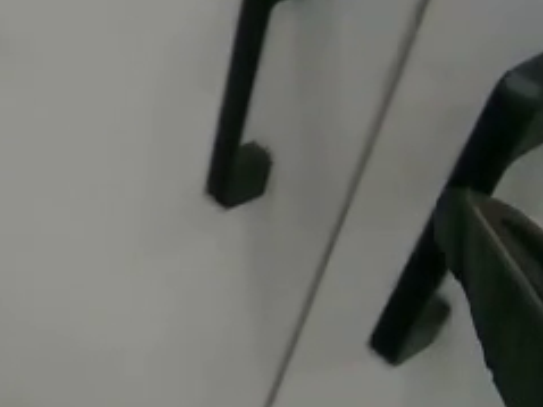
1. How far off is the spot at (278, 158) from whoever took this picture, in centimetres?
27.0
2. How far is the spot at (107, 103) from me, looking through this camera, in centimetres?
32.8
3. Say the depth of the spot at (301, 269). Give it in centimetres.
28.4
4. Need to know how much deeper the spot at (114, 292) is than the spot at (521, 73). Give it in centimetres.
19.1
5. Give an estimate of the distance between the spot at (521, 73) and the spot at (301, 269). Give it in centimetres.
11.7
